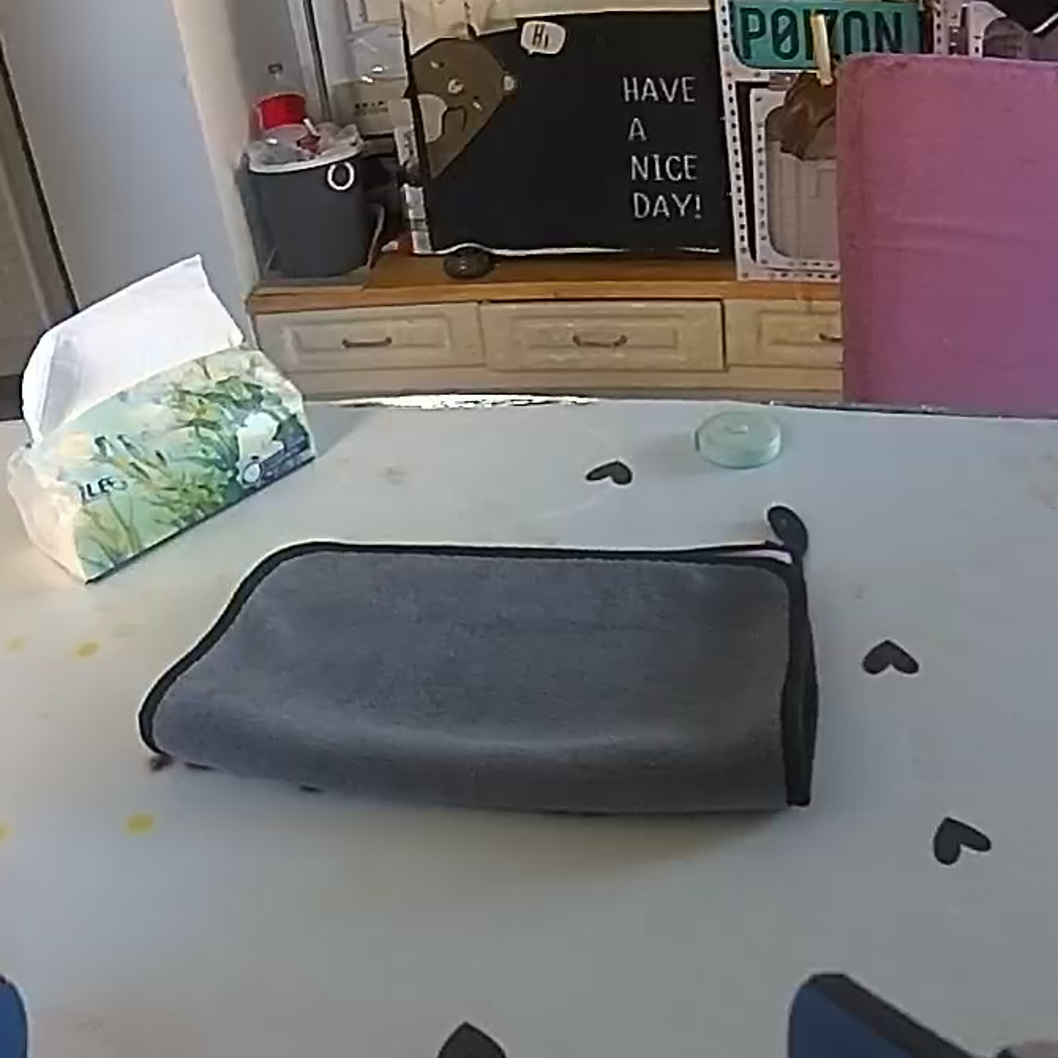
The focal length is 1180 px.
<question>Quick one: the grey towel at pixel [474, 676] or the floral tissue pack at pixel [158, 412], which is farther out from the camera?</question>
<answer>floral tissue pack</answer>
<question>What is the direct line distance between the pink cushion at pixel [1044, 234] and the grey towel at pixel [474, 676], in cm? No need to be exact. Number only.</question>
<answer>161</answer>
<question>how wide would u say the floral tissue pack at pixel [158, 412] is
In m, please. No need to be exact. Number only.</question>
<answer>0.18</answer>
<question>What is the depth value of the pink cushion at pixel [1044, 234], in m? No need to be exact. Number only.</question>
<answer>1.59</answer>
